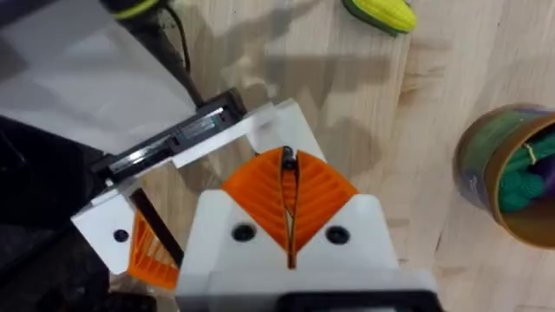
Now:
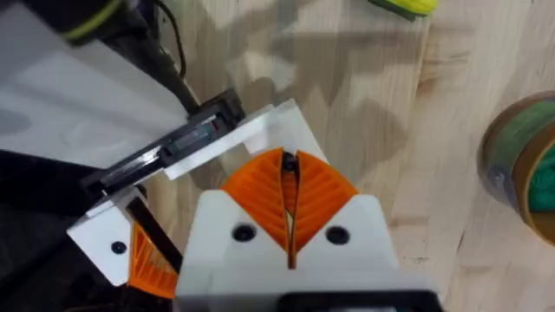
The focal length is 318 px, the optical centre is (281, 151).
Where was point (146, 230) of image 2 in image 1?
[148, 219]
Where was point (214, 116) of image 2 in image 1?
[221, 109]
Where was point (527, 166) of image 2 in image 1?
[497, 168]
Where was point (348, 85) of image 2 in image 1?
[336, 93]
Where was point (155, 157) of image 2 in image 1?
[164, 145]
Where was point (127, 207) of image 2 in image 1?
[131, 196]
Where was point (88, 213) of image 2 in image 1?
[93, 201]
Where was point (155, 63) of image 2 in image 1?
[169, 61]
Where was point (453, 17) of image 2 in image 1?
[431, 35]
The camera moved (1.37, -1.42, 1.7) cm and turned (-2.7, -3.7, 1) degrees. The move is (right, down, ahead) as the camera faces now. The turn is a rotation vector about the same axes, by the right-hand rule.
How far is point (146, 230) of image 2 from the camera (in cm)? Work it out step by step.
In image 1: (148, 219)
Lens distortion: small
Corrected for the turn = (148, 219) rotated by (2.7, 3.7, -1) degrees = (174, 204)
Shift in x = 174 − 146 = 28 px
Pixels from centre = 174 − 281 = -107 px
Depth = (focal length × move right − pixels from centre × move ahead) ÷ shift = (318 × 1.37 − (-107) × 1.7) ÷ 28 = (435.66 − (-181.9)) ÷ 28 = 617.56 ÷ 28 = 22.1 cm
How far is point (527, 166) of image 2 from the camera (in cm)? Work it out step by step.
In image 1: (497, 168)
Lens distortion: small
Corrected for the turn = (497, 168) rotated by (2.7, 3.7, -1) degrees = (528, 149)
Shift in y = 149 − 166 = -17 px
Pixels from centre = 149 − 151 = -2 px
Depth = (focal length × move down − pixels from centre × move ahead) ÷ shift = (318 × (-1.42) − (-2) × 1.7) ÷ (-17) = (-451.56 − (-3.4)) ÷ (-17) = -448.16 ÷ (-17) = 26.4 cm
